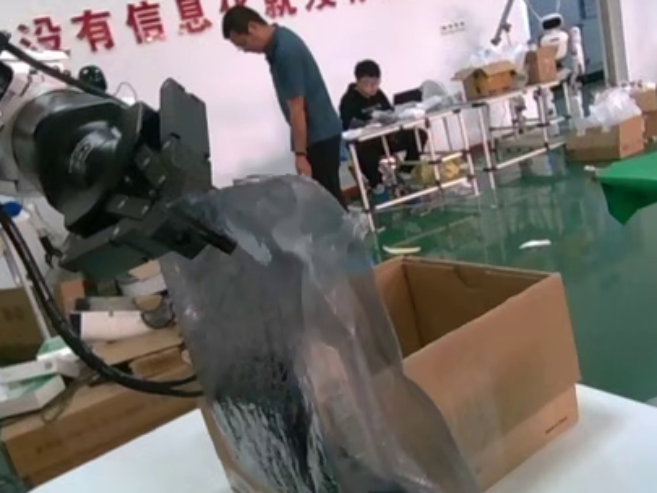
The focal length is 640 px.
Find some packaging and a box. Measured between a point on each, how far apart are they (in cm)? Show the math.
Packaging: at (490, 80), depth ≈ 474.7 cm
Box: at (599, 145), depth ≈ 466.1 cm
Difference across the image ≈ 92.9 cm
Depth difference = 474.7 - 466.1 = 8.6 cm
Distance = √(difference across the image² + depth difference²) = √(92.9² + 8.6²) = 93.3 cm
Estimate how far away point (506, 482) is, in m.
0.591
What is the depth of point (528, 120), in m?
5.348
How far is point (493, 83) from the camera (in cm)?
477.6
